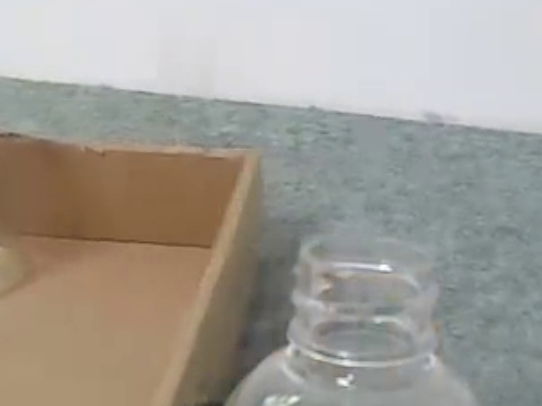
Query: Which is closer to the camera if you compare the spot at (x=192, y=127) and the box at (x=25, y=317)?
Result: Comparing the spot at (x=192, y=127) and the box at (x=25, y=317), the smaller distance from the camera belongs to the box at (x=25, y=317).
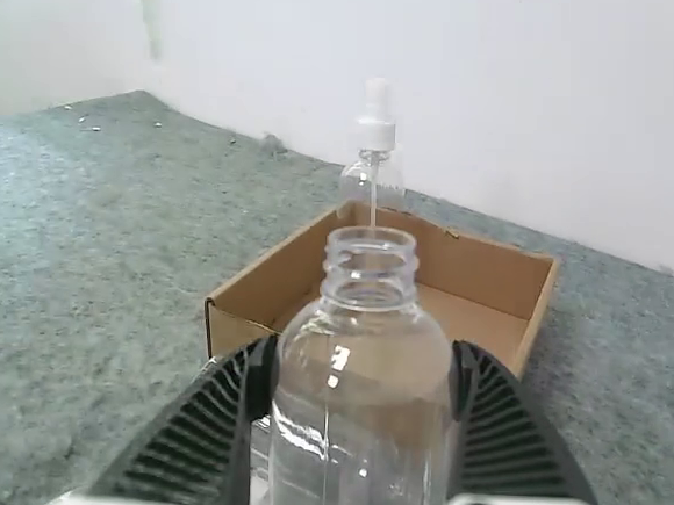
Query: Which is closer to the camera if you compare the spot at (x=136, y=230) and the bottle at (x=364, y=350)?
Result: Comparing the spot at (x=136, y=230) and the bottle at (x=364, y=350), the smaller distance from the camera belongs to the bottle at (x=364, y=350).
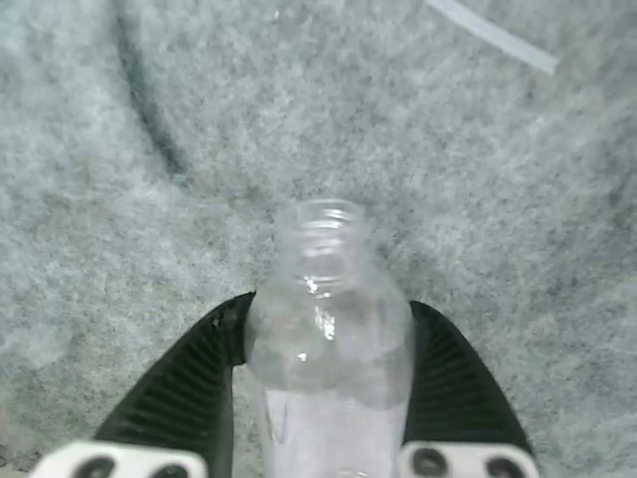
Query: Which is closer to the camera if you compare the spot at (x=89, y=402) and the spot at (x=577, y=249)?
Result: Comparing the spot at (x=89, y=402) and the spot at (x=577, y=249), the smaller distance from the camera belongs to the spot at (x=577, y=249).
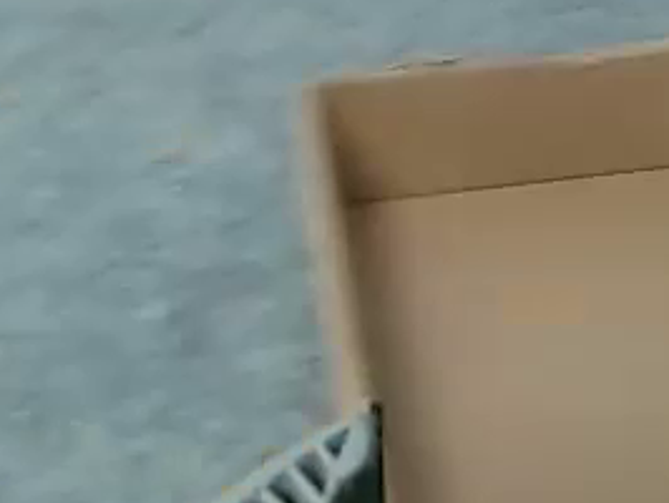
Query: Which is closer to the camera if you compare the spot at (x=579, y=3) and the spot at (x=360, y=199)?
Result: Comparing the spot at (x=579, y=3) and the spot at (x=360, y=199), the smaller distance from the camera belongs to the spot at (x=360, y=199).
